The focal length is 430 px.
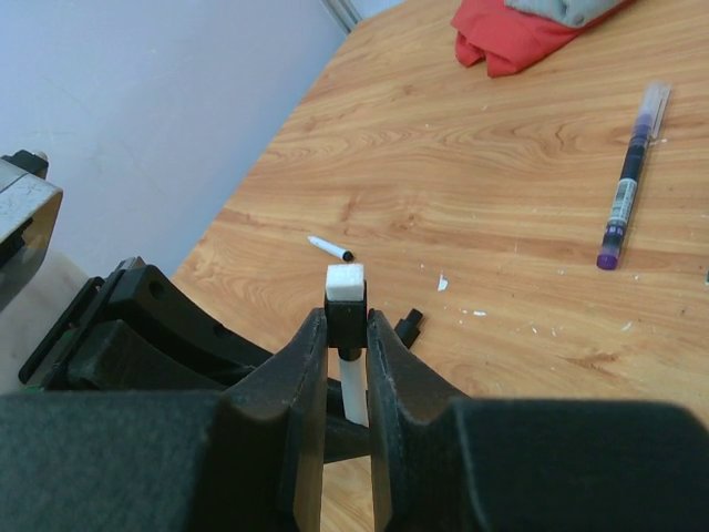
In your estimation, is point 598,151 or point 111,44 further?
point 111,44

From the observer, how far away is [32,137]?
572 millimetres

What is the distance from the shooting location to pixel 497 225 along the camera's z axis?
307 millimetres

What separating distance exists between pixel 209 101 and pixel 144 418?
76.0 cm

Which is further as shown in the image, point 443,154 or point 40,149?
point 40,149

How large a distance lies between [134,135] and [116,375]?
61.2 cm

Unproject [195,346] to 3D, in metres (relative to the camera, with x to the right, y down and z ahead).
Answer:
(-0.060, 0.032, 0.166)

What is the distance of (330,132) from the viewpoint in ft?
1.939

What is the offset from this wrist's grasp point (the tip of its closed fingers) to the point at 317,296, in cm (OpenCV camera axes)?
(-2.5, 1.1, 24.6)

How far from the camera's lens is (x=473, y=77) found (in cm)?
44.1

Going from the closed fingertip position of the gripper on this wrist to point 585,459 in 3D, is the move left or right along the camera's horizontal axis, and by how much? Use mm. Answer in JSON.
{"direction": "right", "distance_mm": 24}

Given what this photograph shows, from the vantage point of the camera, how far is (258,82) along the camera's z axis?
751 mm

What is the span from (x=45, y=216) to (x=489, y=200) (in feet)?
0.924

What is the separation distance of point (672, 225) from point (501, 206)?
4.28 inches

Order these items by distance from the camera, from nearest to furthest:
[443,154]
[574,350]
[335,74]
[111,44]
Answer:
[574,350], [443,154], [111,44], [335,74]

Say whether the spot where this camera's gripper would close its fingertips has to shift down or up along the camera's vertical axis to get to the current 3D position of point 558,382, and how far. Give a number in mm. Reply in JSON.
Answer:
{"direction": "down", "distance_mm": 42}

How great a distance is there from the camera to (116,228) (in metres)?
0.649

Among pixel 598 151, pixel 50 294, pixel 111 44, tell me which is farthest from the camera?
pixel 111 44

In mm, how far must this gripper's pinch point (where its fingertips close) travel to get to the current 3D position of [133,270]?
81

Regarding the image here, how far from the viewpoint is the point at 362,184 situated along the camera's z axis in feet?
1.501

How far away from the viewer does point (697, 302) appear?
202 millimetres

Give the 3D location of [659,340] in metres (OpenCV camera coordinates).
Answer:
(0.147, 0.037, 0.203)

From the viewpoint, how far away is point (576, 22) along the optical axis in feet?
1.158

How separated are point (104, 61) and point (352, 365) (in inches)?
26.07

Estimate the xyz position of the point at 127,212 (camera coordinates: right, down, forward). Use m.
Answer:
(-0.342, -0.078, 0.655)

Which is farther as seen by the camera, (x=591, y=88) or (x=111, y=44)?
(x=111, y=44)

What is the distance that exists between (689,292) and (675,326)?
0.020m
